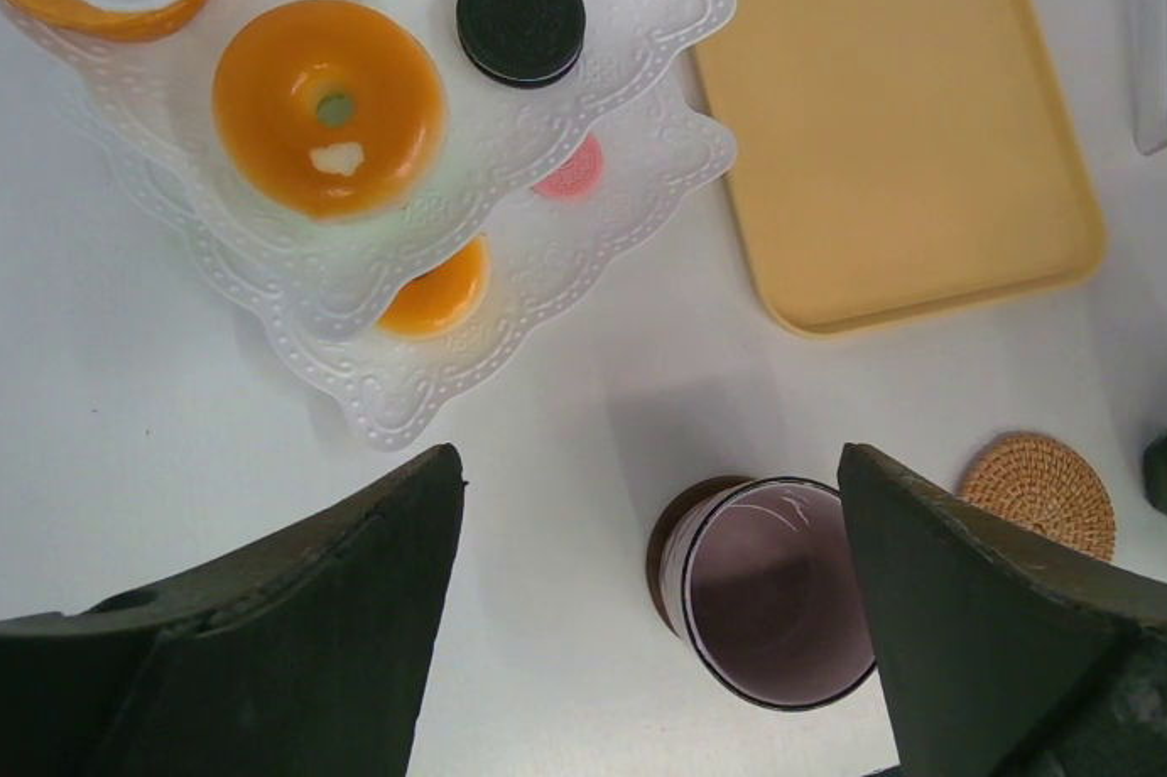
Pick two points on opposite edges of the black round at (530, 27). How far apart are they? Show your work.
Physical size: about 4.4 cm
Opposite edges: (458, 27), (583, 27)
Size in the image = 583 - 458 = 125 px
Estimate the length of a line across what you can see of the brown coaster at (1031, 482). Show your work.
Physical size: about 8.7 cm
Opposite edges: (978, 455), (1113, 518)
Size in the image = sqrt((1113 - 978)^2 + (518 - 455)^2) = 149 px
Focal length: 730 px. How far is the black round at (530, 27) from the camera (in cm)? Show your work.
Distance = focal length * physical size / size in the image = 730 * 4.4 / 125 = 25.7 cm
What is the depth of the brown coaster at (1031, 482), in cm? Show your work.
Distance = focal length * physical size / size in the image = 730 * 8.7 / 149 = 42.6 cm
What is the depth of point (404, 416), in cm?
35.0
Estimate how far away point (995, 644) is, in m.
0.08
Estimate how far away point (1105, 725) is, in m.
0.06
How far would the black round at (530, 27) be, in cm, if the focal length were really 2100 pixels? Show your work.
Distance = focal length * physical size / size in the image = 2100 * 4.4 / 125 = 73.9 cm
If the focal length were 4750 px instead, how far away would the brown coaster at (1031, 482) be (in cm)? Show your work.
Distance = focal length * physical size / size in the image = 4750 * 8.7 / 149 = 277.3 cm
